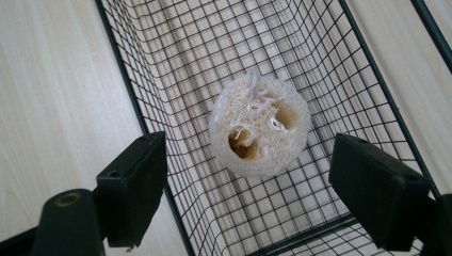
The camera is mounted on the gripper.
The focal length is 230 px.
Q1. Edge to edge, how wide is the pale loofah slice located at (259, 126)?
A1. 6.0 cm

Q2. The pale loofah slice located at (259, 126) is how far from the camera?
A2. 13.7 cm

